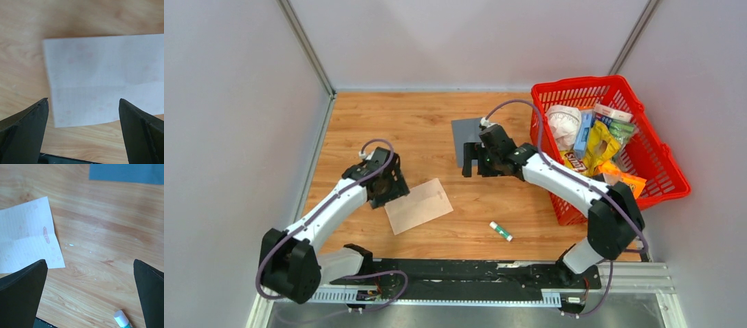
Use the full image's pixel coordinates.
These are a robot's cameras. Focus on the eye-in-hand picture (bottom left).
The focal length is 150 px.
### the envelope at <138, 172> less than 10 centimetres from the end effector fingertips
nope

